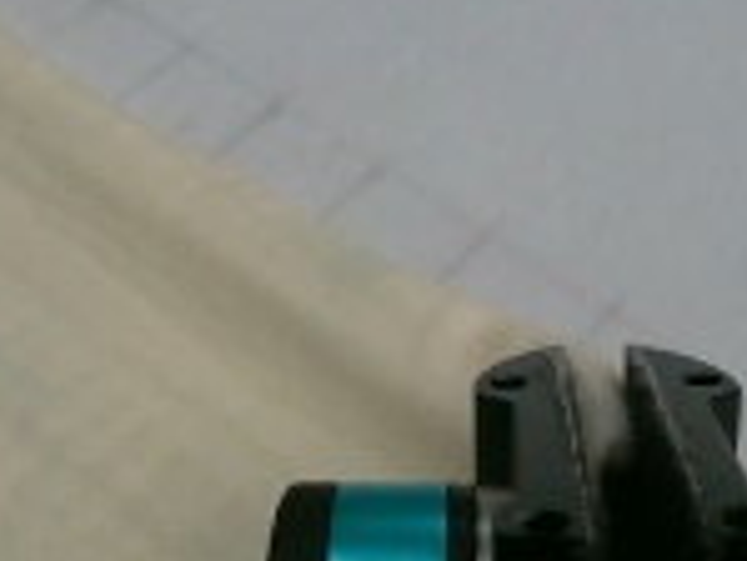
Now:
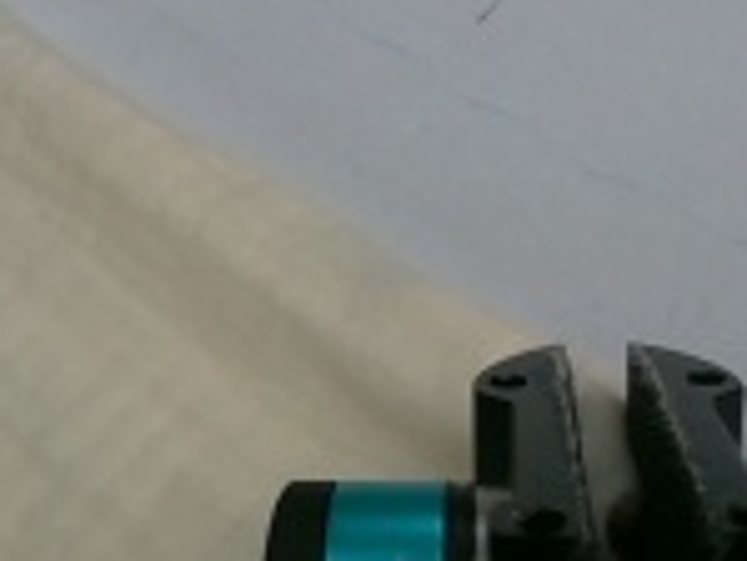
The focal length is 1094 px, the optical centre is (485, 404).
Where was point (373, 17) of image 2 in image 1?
out of view
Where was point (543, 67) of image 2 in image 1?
out of view
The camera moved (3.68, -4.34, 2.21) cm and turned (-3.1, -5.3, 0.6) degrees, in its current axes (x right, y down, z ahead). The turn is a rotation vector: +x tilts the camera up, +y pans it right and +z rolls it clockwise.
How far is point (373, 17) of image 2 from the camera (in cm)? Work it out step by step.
In image 1: out of view, so can't triangulate
Estimated depth ≈ 15.2 cm
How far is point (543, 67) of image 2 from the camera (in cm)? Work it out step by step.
In image 1: out of view, so can't triangulate
Estimated depth ≈ 14.4 cm
